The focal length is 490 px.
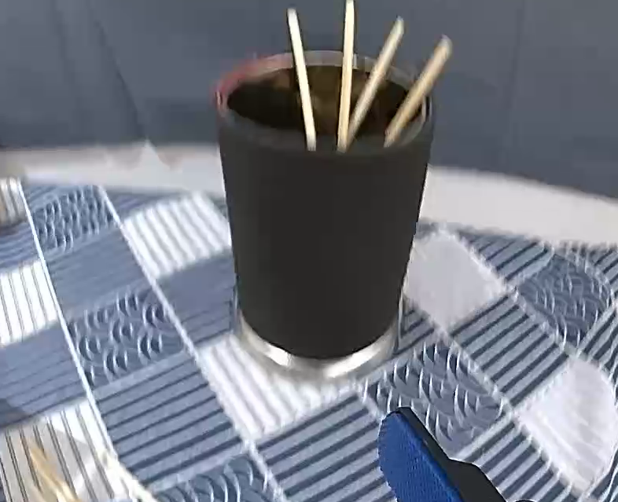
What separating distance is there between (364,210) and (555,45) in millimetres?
262

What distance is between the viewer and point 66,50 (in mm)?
396

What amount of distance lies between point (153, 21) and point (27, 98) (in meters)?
0.188

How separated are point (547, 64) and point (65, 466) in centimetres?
45.4

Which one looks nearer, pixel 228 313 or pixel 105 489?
pixel 105 489

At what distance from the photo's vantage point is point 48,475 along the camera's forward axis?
23.2 cm

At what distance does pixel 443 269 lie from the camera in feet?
1.192

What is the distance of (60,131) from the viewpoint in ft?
1.537

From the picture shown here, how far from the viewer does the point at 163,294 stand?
34.0 cm

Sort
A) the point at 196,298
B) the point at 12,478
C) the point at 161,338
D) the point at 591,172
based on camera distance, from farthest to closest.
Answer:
the point at 591,172 → the point at 196,298 → the point at 161,338 → the point at 12,478

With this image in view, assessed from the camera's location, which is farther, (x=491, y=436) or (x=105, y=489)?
(x=491, y=436)

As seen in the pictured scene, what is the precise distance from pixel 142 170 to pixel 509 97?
14.67 inches

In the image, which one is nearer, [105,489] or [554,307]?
[105,489]

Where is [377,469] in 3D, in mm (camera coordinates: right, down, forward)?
(44, 121, 255)

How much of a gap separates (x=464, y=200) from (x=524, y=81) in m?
0.124

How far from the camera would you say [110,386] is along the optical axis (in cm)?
28.4

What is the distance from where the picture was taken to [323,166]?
0.631 ft

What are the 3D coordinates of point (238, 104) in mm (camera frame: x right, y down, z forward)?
(-33, -75, 237)

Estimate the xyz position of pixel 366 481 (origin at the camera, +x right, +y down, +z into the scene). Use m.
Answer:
(0.038, 0.126, 0.250)

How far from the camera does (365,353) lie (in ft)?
0.976

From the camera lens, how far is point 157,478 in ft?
0.799

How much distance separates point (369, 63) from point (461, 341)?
0.614 feet

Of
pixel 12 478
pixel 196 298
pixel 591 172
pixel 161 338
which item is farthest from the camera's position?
pixel 591 172
